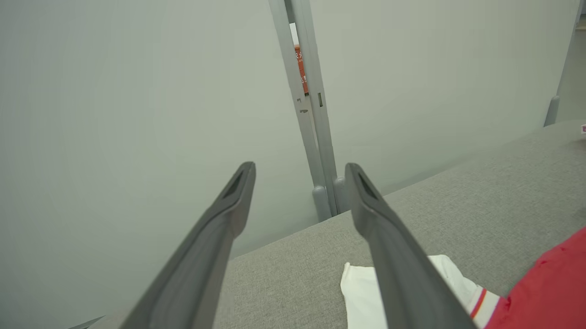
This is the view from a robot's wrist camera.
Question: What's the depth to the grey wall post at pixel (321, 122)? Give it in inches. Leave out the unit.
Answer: 22.8

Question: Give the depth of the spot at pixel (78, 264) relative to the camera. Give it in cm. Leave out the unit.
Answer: 55.2

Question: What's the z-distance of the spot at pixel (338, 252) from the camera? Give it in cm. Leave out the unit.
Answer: 30.2

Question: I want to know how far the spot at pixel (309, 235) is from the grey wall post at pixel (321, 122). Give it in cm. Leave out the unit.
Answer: 31.8

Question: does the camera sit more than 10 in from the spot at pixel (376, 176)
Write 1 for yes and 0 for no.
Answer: 1

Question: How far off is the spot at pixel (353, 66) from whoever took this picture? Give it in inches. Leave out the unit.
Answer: 21.2

